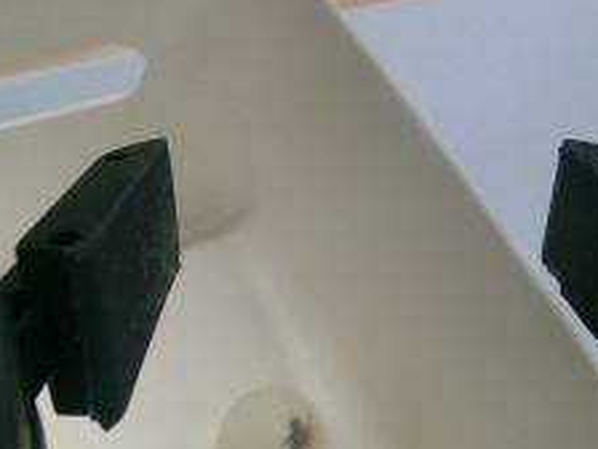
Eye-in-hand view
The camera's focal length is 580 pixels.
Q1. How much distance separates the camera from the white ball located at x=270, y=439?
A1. I'd say 233 mm.

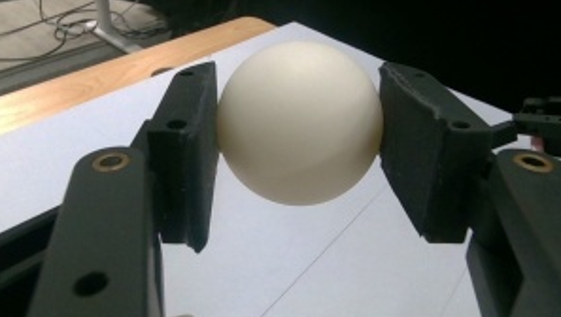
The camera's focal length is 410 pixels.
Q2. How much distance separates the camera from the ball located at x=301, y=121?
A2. I'd say 103 mm.

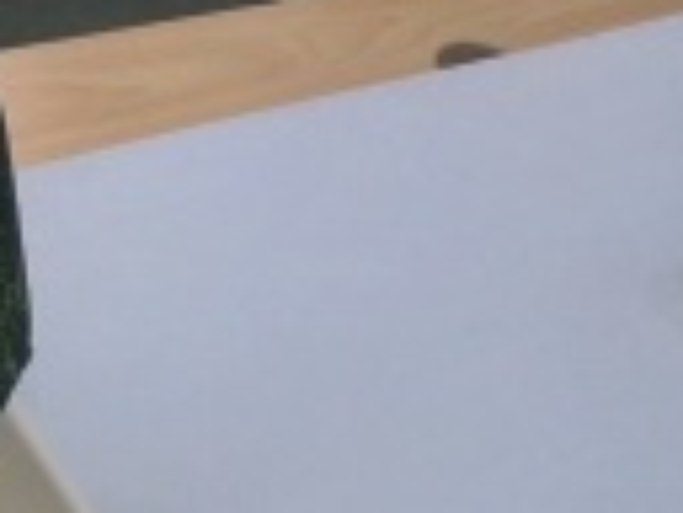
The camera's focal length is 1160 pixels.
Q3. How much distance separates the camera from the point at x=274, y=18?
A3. I'd say 589 mm.

